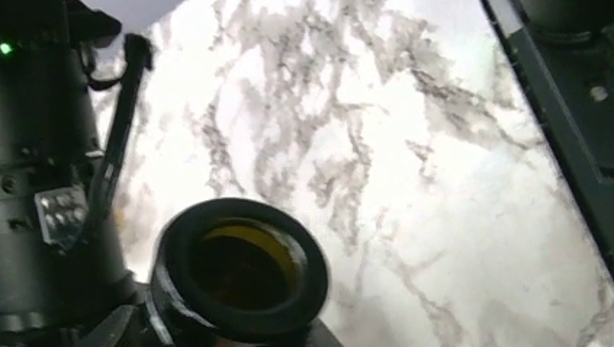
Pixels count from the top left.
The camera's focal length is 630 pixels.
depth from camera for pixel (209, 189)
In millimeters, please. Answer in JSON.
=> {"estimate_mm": 454}
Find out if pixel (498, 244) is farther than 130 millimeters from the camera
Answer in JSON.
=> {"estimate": true}
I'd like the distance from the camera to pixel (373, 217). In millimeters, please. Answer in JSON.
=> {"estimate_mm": 364}
